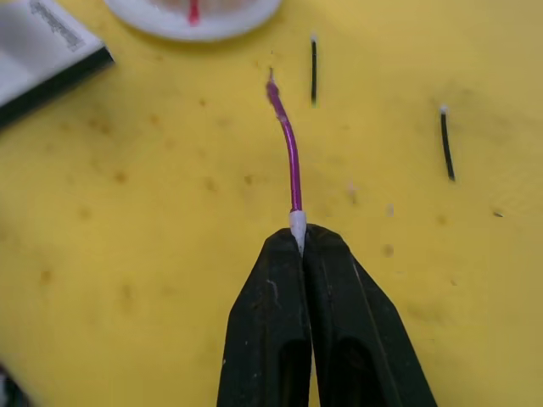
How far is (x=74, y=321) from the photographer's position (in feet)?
0.454

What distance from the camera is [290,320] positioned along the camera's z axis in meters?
0.063

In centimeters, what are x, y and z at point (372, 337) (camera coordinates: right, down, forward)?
(1.9, 2.5, 6.1)

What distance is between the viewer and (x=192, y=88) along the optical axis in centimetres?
19.5

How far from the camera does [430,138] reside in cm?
19.9

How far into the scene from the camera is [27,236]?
15.1 centimetres

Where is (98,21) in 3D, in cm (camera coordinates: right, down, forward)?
(-11.1, -11.4, 20.9)

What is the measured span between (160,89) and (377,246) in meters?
0.149

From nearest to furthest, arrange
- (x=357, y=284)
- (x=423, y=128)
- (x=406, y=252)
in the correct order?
1. (x=357, y=284)
2. (x=406, y=252)
3. (x=423, y=128)

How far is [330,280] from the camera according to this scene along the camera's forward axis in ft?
0.236

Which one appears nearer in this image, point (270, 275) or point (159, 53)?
point (270, 275)

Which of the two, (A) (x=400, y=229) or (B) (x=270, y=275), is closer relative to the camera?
(B) (x=270, y=275)

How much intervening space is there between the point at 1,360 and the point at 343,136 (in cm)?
19.0

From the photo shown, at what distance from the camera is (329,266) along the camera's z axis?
0.249 ft

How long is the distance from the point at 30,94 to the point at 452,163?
23.8 cm

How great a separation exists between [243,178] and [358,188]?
0.204 ft

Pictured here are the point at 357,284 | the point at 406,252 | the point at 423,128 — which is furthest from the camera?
the point at 423,128

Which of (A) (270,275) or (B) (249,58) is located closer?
(A) (270,275)

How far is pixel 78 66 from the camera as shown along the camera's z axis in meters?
0.185

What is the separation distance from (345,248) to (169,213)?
105 mm

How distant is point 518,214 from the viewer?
0.604 feet

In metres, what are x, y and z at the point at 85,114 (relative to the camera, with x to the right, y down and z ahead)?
(-0.103, -0.047, 0.181)

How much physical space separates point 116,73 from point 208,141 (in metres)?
0.073
